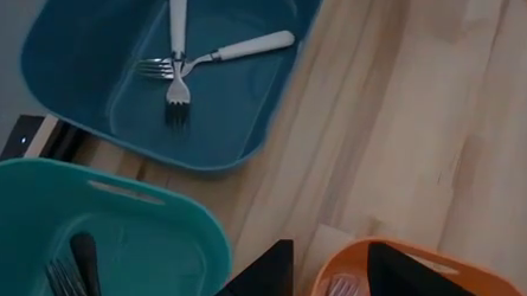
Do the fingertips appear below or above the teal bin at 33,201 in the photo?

Below

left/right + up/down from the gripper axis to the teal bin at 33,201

Left: 223mm / down: 51mm

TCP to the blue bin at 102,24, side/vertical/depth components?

Left: 188mm / up: 83mm / forward: 268mm

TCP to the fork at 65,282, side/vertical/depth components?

Left: 226mm / down: 136mm / forward: 200mm

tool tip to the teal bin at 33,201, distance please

Approximately 292mm

